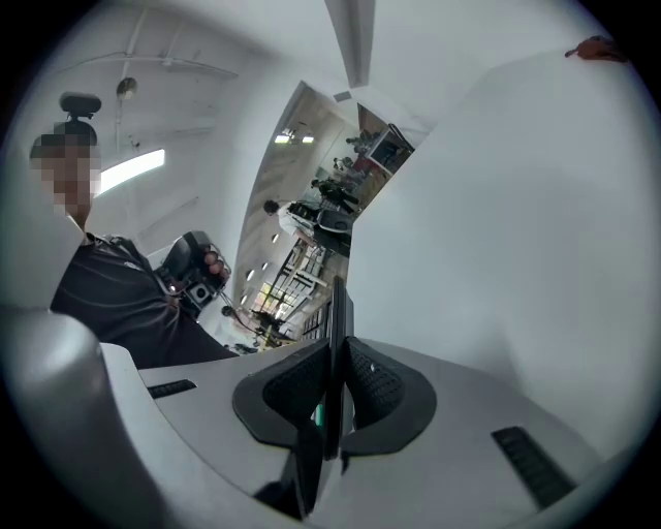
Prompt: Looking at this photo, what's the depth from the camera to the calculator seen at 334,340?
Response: About 9.9 centimeters.

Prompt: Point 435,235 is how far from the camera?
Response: About 22.9 centimeters from the camera.

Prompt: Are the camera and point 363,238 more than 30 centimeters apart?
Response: yes

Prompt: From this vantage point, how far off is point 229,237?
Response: It's about 247.9 centimeters away.

